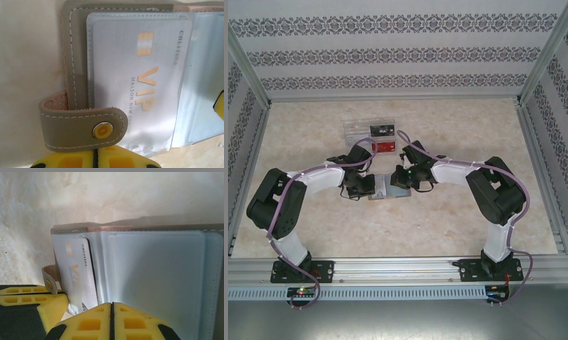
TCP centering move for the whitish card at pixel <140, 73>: right: 24 mm and up: 43 mm
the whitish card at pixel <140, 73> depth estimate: 84 mm
